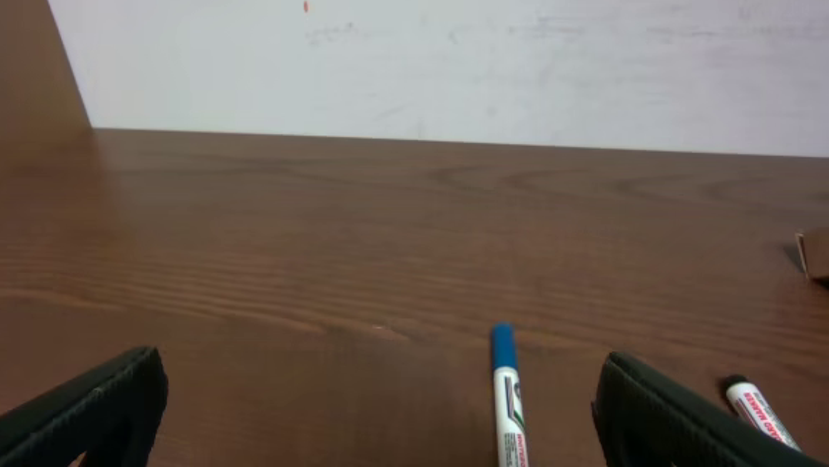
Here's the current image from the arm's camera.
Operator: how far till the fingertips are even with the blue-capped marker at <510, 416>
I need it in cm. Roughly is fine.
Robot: 10
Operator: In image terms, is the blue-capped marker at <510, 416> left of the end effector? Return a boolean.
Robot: False
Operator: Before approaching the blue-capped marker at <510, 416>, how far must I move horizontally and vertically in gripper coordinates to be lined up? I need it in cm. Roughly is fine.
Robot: right 7, then down 14
